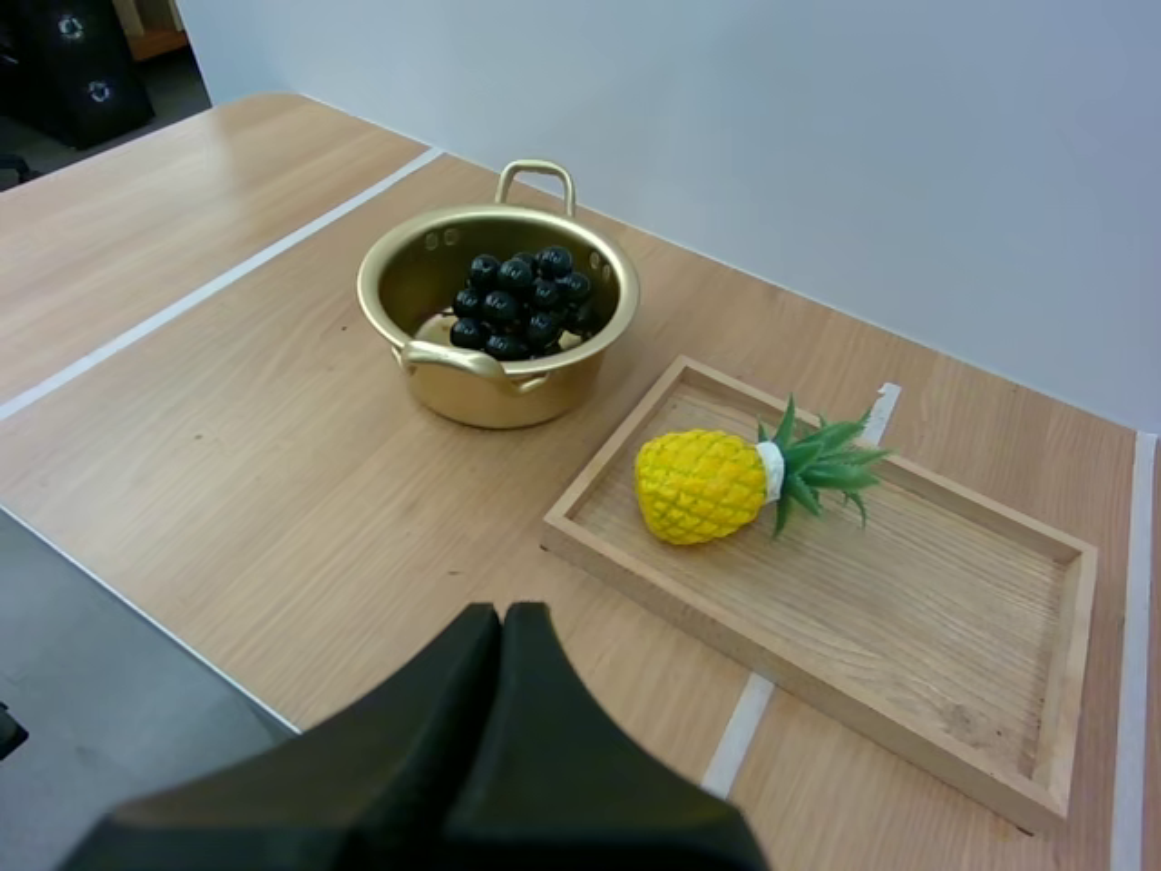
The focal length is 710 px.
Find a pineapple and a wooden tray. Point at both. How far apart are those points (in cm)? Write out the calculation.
Pineapple: at (708, 481), depth ≈ 34.1 cm
Wooden tray: at (929, 626), depth ≈ 36.1 cm
Gap in the image plane ≈ 14.1 cm
Depth gap = 36.1 - 34.1 = 2.0 cm
Straight-line distance = sqrt(gap in the image plane^2 + depth gap^2) = sqrt(14.1^2 + 2.0^2) = 14.2 cm
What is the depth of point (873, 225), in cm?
49.4
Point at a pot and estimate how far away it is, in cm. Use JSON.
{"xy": [412, 271], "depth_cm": 46.2}
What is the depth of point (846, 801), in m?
0.309
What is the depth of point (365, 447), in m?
0.420
